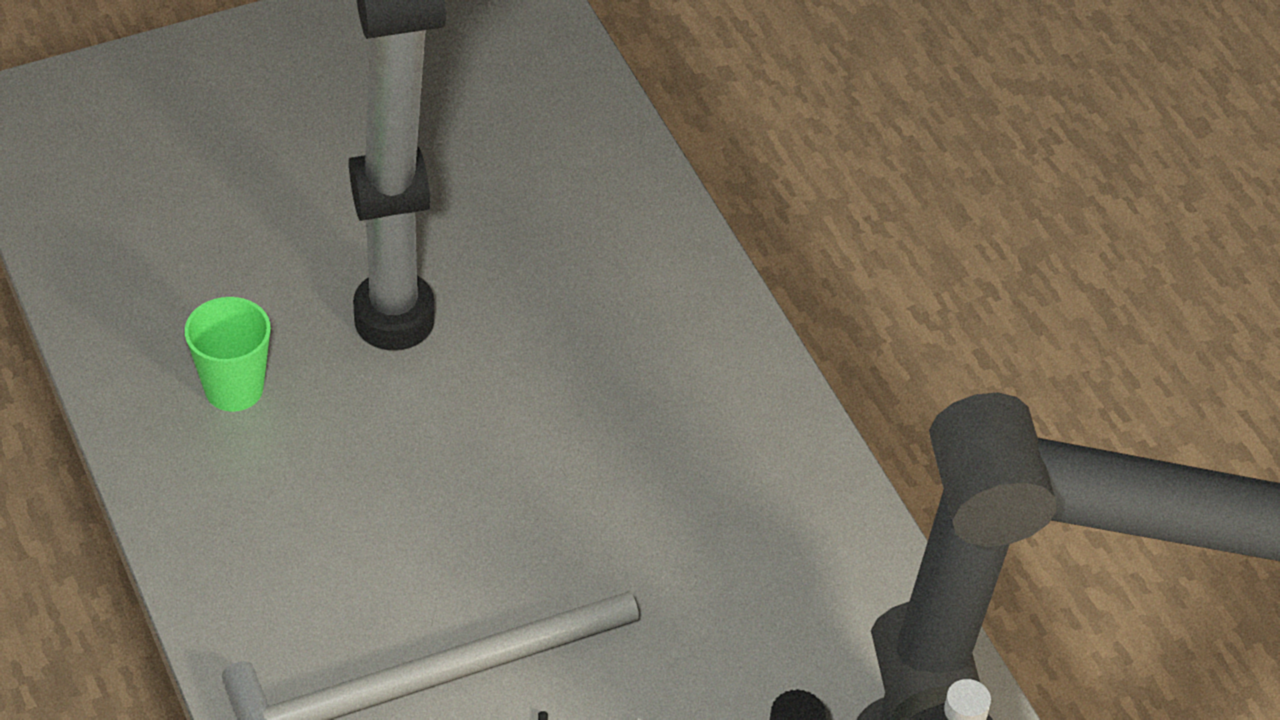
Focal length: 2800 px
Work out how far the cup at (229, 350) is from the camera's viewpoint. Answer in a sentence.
Its depth is about 2.47 m.
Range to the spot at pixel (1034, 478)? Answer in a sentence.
The depth is 1.91 m.
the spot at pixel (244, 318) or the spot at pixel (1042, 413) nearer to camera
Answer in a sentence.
Pretty sure it's the spot at pixel (244, 318).
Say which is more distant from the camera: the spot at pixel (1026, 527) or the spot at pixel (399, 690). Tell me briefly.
The spot at pixel (399, 690), by depth.
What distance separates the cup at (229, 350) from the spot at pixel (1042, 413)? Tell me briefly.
approx 1.22 m
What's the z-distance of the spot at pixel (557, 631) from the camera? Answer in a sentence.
That's 2.29 m.
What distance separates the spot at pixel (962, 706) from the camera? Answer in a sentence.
Its depth is about 1.92 m.
